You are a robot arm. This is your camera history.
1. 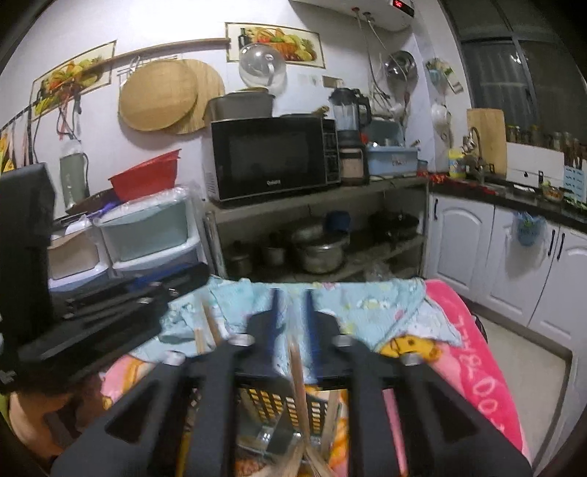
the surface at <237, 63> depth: 847 millimeters
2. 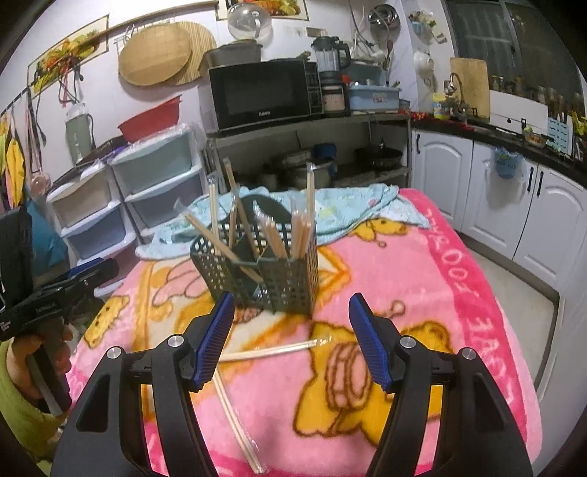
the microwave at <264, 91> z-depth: 718 millimeters
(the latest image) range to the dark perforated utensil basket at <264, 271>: 287 millimeters
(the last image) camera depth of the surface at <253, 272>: 303 millimeters
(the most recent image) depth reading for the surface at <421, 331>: 255 millimeters
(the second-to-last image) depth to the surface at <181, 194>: 618 millimeters
